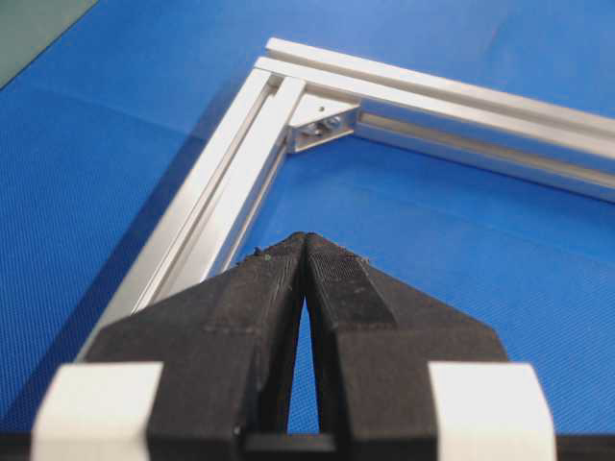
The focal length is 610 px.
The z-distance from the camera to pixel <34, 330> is 24.7cm.
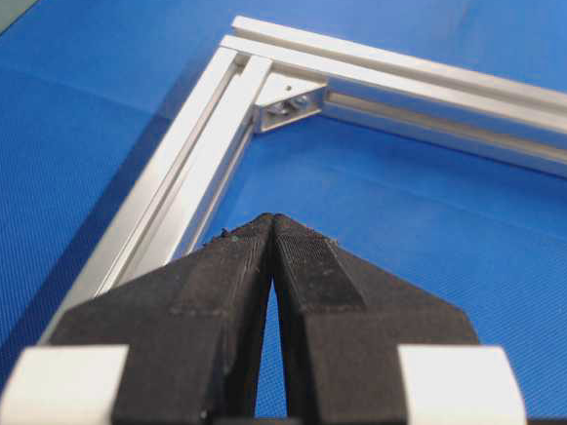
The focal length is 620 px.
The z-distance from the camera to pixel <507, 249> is 28.3cm.
